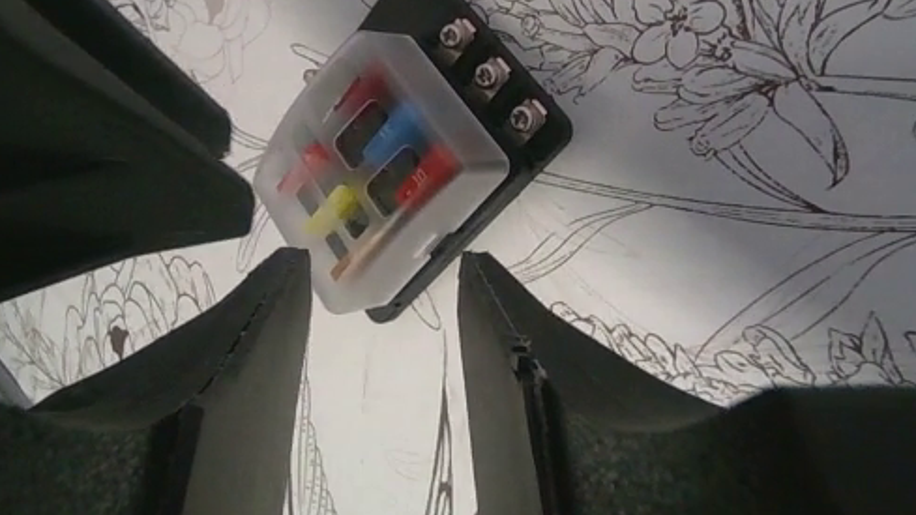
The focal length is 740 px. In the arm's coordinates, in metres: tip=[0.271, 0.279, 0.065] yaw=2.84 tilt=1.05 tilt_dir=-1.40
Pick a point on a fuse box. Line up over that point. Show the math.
Fuse box: at (418, 132)
Where the gripper would land: (513, 245)
Gap right in the image ≈ -0.009 m
Gap up in the image ≈ 0.029 m
Image right, in the arm's axes = (cos(yaw), sin(yaw)) = (cos(2.84), sin(2.84)) = (-0.955, 0.297)
Image up, in the arm's axes = (-sin(yaw), cos(yaw)) = (-0.297, -0.955)
Move = gap right × image right + gap up × image up = -0.009 × (-0.955, 0.297) + 0.029 × (-0.297, -0.955) = (0.000, -0.030) m
Goal = tip + move = (0.271, 0.279) + (0.000, -0.030) = (0.271, 0.249) m
Length of the move = √(0.000² + (-0.030)²) = 0.030 m
Lined up already (within 0.02 m)? 0.030 ≥ 0.02, so no
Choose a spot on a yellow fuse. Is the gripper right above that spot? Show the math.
Yellow fuse: at (339, 206)
Where the gripper would land: (513, 245)
Gap right in the image ≈ -0.033 m
Gap up in the image ≈ 0.011 m
Image right, in the arm's axes = (cos(yaw), sin(yaw)) = (cos(2.84), sin(2.84)) = (-0.955, 0.297)
Image up, in the arm's axes = (-sin(yaw), cos(yaw)) = (-0.297, -0.955)
Move = gap right × image right + gap up × image up = -0.033 × (-0.955, 0.297) + 0.011 × (-0.297, -0.955) = (0.028, -0.020) m
Goal = tip + move = (0.271, 0.279) + (0.028, -0.020) = (0.299, 0.259) m
Length of the move = √(0.028² + (-0.020)²) = 0.034 m
Lined up (within 0.02 m)? 0.034 ≥ 0.02, so no
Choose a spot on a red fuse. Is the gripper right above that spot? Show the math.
Red fuse: at (431, 175)
Where the gripper would land: (513, 245)
Gap right in the image ≈ -0.005 m
Gap up in the image ≈ 0.018 m
Image right, in the arm's axes = (cos(yaw), sin(yaw)) = (cos(2.84), sin(2.84)) = (-0.955, 0.297)
Image up, in the arm's axes = (-sin(yaw), cos(yaw)) = (-0.297, -0.955)
Move = gap right × image right + gap up × image up = -0.005 × (-0.955, 0.297) + 0.018 × (-0.297, -0.955) = (-0.001, -0.019) m
Goal = tip + move = (0.271, 0.279) + (-0.001, -0.019) = (0.270, 0.260) m
Length of the move = √((-0.001)² + (-0.019)²) = 0.019 m
Lined up (within 0.02 m)? 0.019 < 0.02, so yes
